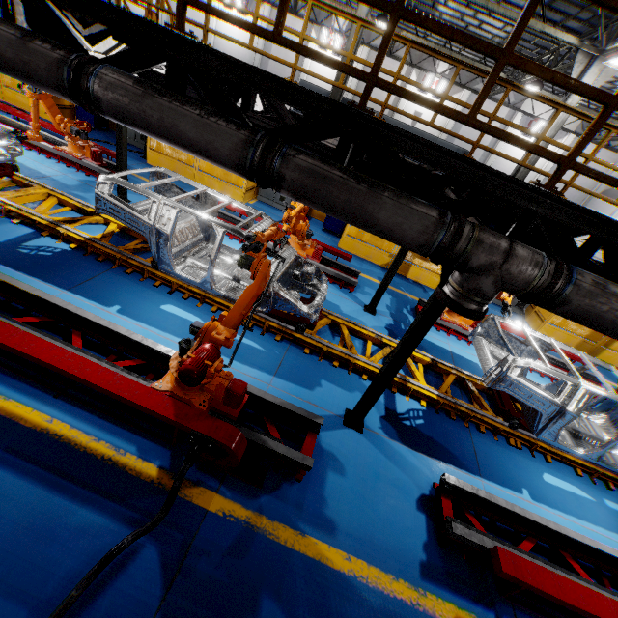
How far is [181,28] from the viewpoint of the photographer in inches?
122

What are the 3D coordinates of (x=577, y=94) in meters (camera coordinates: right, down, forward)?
(2.31, -1.85, 2.66)

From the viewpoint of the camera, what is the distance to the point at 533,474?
5.83 meters

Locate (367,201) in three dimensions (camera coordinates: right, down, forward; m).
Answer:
(0.56, -1.03, 2.96)

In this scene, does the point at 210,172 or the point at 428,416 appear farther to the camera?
the point at 210,172

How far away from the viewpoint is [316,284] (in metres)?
7.13

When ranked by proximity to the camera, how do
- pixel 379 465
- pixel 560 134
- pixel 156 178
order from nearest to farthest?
pixel 379 465
pixel 156 178
pixel 560 134

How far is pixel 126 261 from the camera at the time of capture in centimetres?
661

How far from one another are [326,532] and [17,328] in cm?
469

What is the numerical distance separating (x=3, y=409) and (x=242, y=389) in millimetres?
2831

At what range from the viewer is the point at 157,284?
252 inches

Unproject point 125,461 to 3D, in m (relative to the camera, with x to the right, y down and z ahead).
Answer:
(-2.22, 1.84, 3.74)

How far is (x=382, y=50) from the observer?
2.80 metres

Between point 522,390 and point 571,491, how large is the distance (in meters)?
2.32

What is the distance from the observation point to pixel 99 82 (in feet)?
9.90

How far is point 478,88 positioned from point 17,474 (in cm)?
3021

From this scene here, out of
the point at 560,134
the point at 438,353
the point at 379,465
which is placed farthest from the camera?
the point at 560,134

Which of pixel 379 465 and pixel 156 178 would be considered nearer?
pixel 379 465

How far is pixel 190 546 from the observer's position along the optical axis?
3.32 m

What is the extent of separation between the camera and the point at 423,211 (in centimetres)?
295

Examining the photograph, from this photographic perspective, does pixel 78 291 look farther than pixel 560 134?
No

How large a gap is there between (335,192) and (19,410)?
14.9 feet

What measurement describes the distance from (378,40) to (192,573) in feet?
98.2
